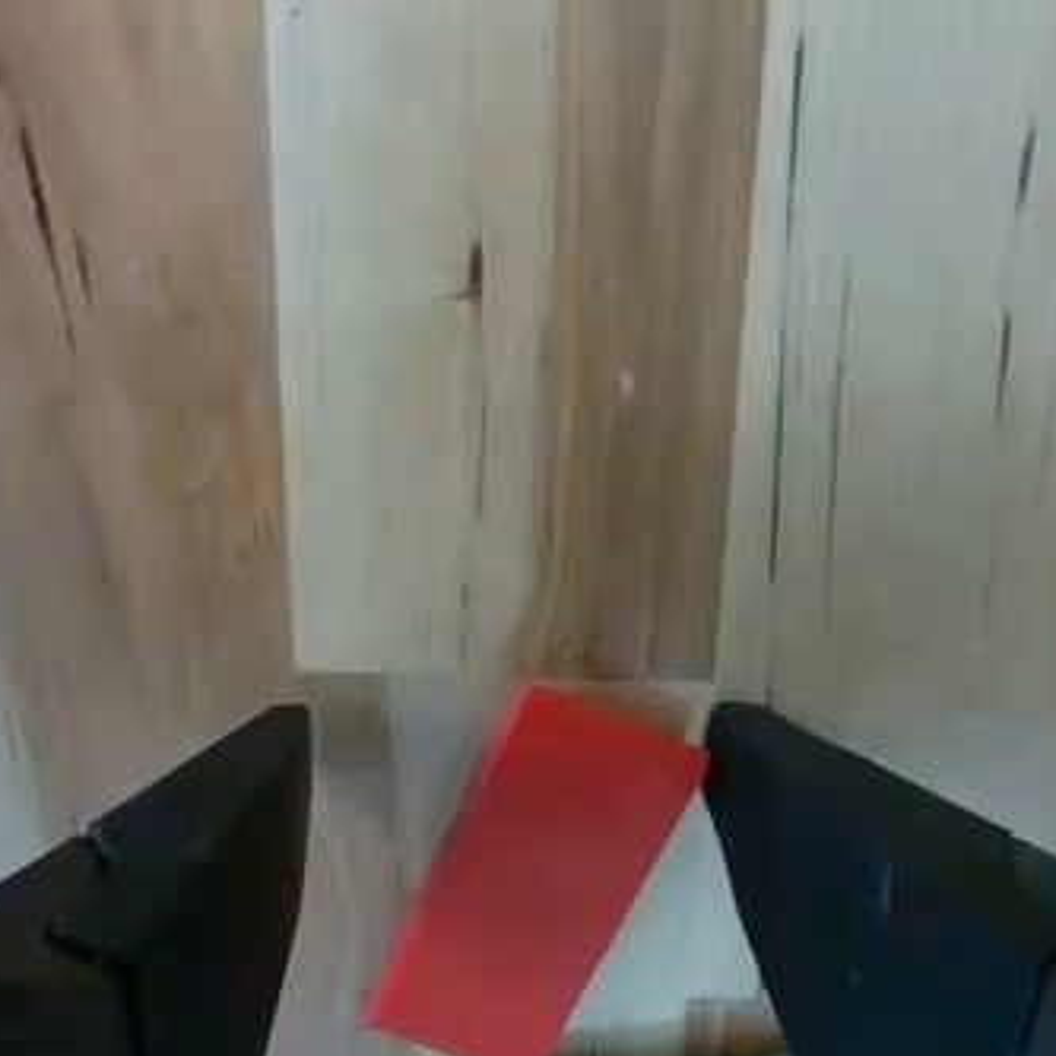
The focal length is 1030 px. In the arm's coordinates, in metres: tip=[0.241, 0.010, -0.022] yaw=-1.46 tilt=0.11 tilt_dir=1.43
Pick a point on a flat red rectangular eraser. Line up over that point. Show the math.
Flat red rectangular eraser: pixel (534, 873)
Where the gripper would land: (534, 759)
Error right in the image ~ 0.000 m
Error up in the image ~ -0.006 m
Image right, in the arm's axes = (cos(yaw), sin(yaw)) = (cos(-1.46), sin(-1.46)) = (0.111, -0.994)
Image up, in the arm's axes = (-sin(yaw), cos(yaw)) = (0.994, 0.111)
Move = error right * image right + error up * image up = 0.000 * (0.111, -0.994) + (-0.006) * (0.994, 0.111) = (-0.006, -0.001) m
New position = tip + move = (0.241, 0.010) + (-0.006, -0.001) = (0.235, 0.009) m
Distance to move = sqrt((-0.006)**2 + (-0.001)**2) = 0.006 m
Lined up to begin with (within 0.02 m)? 0.006 < 0.02, so yes
